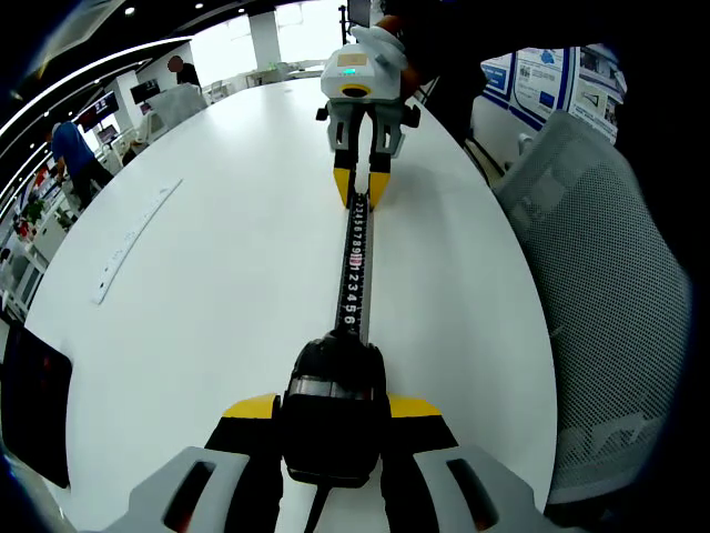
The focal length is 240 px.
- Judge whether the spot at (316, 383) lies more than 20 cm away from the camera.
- nope
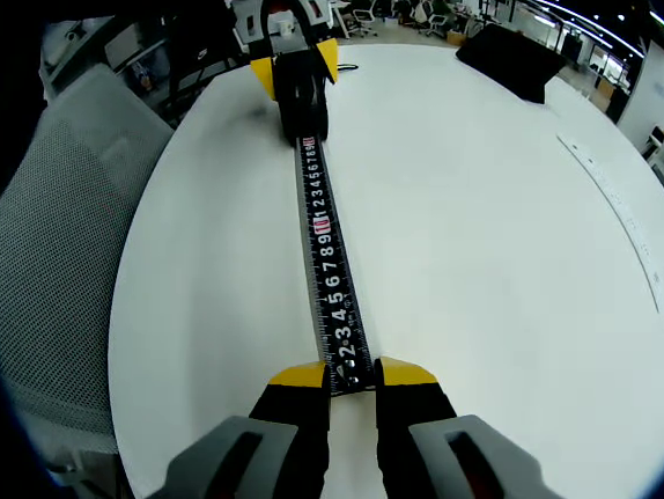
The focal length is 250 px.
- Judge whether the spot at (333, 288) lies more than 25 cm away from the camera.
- nope
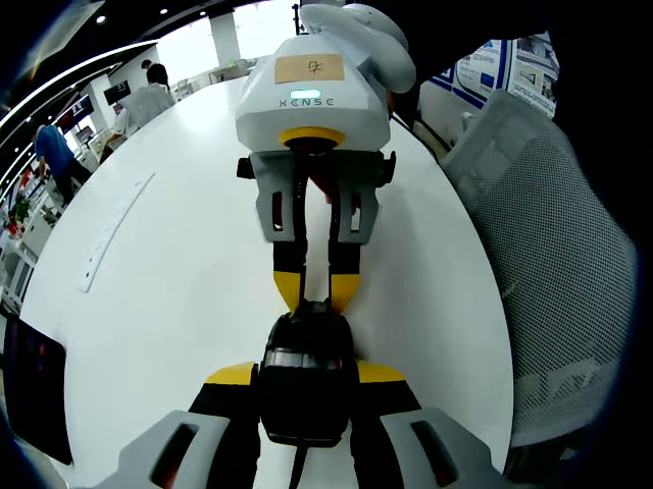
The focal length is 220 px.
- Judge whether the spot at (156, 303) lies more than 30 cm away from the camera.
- nope
